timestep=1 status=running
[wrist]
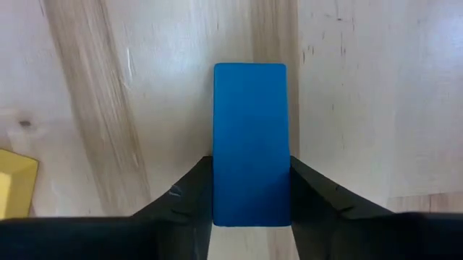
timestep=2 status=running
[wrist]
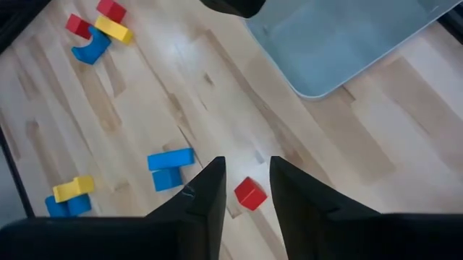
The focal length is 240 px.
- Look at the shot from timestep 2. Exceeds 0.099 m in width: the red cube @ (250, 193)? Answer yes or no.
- no
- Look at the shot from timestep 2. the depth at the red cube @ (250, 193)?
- 0.320 m
